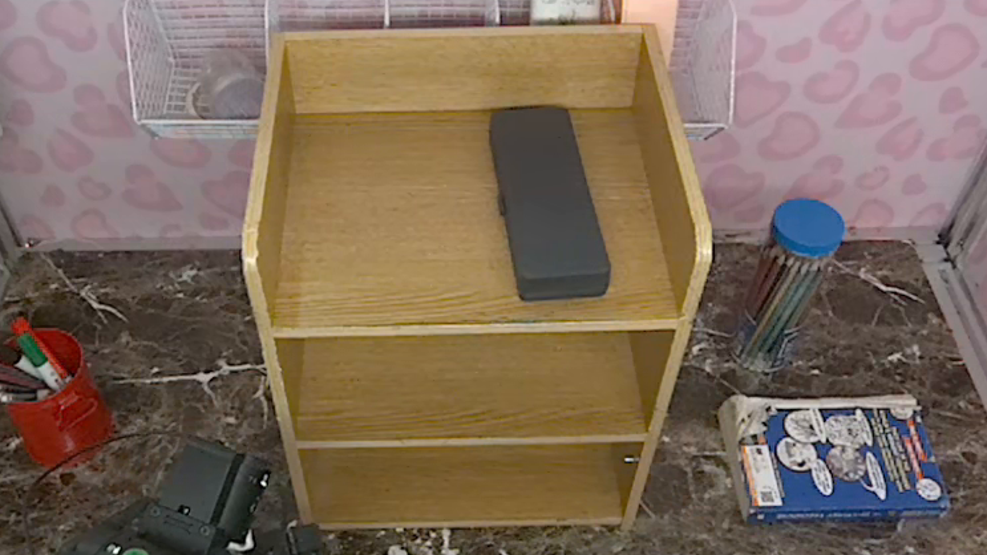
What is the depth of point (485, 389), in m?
0.885
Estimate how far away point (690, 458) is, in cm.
103.5
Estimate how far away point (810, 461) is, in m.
1.000
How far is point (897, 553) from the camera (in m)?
0.965
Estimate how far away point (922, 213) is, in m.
1.258
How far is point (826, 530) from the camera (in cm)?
98.4
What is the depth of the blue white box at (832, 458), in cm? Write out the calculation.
Opposite edges: (724, 458), (939, 458)
Physical span ≈ 21.6 cm
Span in pixels = 939 − 724 = 215 px
Focal length ≈ 990 px
Depth = focal length × physical span / span in pixels = 990 × 21.6 / 215 = 99.5 cm
